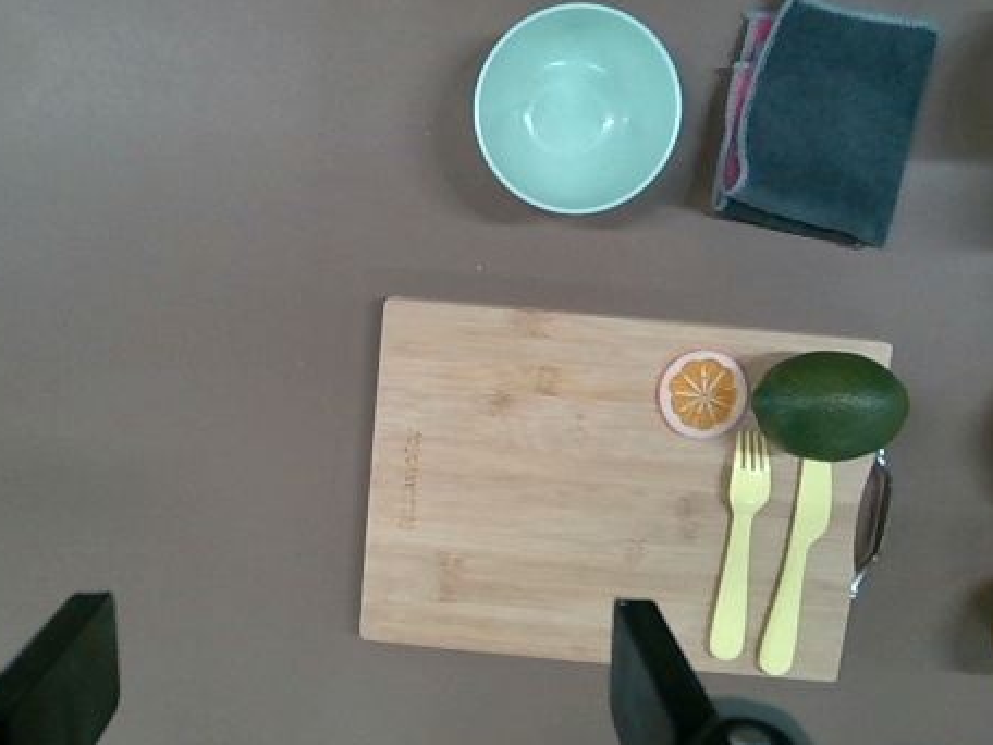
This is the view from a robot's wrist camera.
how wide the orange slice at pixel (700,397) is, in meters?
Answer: Approximately 0.06 m.
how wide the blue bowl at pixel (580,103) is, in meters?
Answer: Approximately 0.12 m.
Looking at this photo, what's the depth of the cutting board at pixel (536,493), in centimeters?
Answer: Approximately 56 cm.
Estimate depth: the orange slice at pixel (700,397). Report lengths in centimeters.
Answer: Approximately 55 cm.
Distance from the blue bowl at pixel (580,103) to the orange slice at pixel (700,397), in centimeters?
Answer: Approximately 20 cm.
